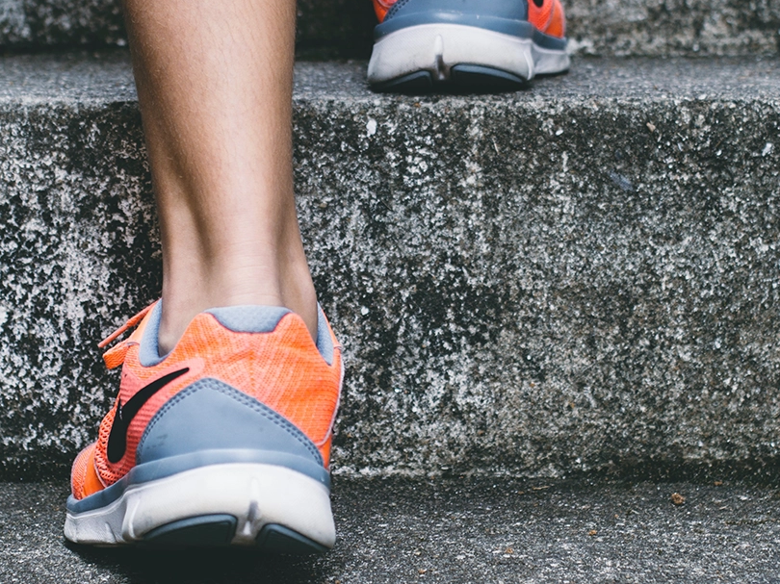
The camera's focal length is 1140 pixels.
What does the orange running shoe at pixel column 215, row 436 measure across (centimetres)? 11.1
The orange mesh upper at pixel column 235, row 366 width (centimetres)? 7.8
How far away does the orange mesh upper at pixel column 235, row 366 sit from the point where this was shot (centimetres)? 44.6
